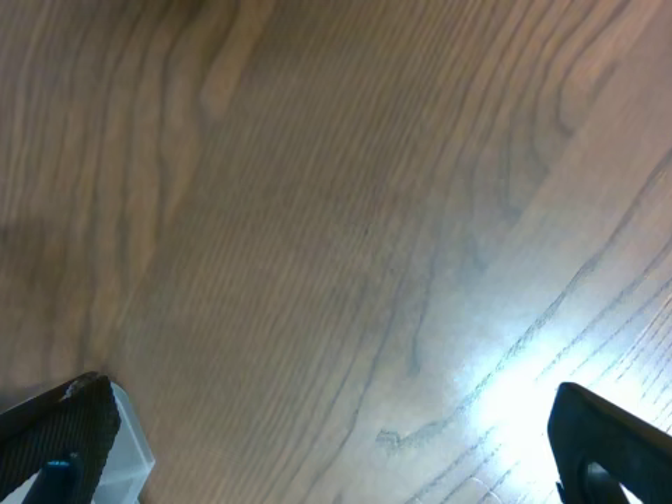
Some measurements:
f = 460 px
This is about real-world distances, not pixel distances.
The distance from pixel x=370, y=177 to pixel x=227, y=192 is 85 millimeters.
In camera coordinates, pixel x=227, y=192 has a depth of 269 millimeters.
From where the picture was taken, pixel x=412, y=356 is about 279 millimeters away.
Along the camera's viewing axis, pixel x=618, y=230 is 255 millimeters out.
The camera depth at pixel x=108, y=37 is 257 millimeters.
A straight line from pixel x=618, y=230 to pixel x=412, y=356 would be 136 millimeters long.
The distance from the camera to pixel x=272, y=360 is 287 millimeters.
